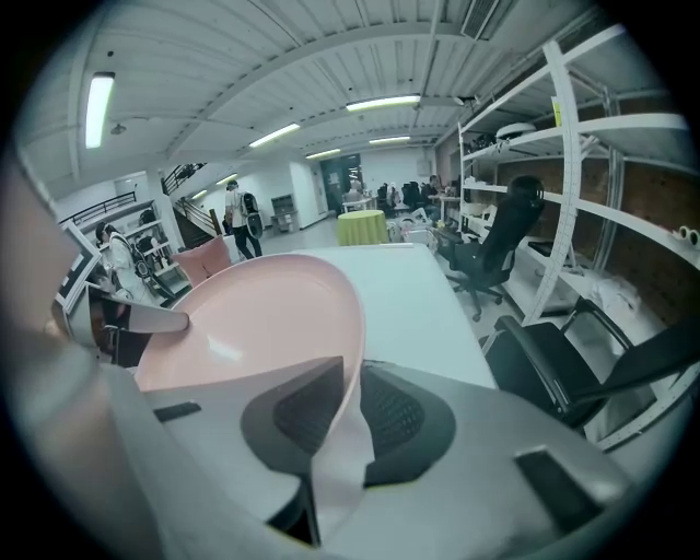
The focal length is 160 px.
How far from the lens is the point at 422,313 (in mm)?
297

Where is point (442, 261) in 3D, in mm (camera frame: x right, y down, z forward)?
(1297, -189, 2136)

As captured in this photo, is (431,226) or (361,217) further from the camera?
(431,226)

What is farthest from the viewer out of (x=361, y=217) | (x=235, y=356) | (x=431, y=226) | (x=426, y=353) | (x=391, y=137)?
(x=391, y=137)

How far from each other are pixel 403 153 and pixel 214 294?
22.653ft

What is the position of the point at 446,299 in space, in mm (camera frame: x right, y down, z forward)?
(205, 51, 319)

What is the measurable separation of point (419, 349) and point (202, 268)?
2279 millimetres

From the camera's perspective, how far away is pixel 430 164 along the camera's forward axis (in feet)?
16.509

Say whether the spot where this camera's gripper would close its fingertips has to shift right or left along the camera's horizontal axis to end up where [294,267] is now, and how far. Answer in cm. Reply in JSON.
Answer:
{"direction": "left", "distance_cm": 5.0}

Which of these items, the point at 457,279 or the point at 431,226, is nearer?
the point at 457,279

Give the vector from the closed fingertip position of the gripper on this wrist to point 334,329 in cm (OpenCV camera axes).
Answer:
(-0.6, -0.9, 2.2)

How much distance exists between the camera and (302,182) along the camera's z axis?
17.380ft

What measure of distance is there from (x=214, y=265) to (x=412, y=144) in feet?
22.228

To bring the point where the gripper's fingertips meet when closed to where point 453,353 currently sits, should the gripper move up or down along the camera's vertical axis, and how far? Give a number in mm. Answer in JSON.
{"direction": "down", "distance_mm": 65}

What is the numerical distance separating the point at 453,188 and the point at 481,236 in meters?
1.470

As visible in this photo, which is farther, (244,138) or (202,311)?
(244,138)

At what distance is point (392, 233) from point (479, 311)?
2.029m

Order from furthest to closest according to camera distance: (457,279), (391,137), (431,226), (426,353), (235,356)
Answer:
1. (391,137)
2. (431,226)
3. (457,279)
4. (426,353)
5. (235,356)

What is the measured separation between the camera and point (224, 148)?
2912mm

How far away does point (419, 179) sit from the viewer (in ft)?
17.590

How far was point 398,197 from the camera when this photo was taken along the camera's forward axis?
5.103 m

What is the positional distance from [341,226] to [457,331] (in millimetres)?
1969

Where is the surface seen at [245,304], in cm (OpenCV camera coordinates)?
(-11.2, 3.1, 15.7)

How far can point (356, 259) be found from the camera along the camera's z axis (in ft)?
1.853

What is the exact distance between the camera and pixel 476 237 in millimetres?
2000

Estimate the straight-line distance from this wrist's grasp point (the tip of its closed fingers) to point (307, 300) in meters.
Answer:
0.061

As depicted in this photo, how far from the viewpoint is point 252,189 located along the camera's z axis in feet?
16.129
